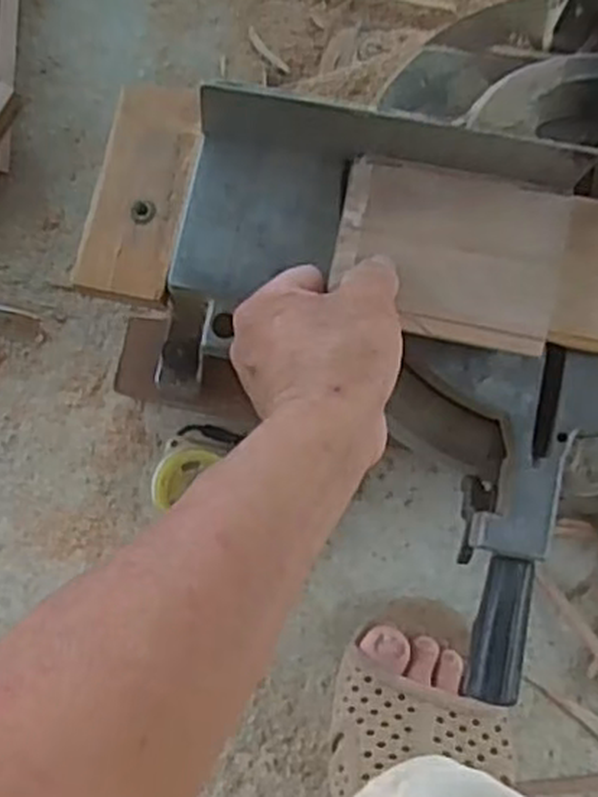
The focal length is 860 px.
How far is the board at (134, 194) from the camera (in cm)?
53.0
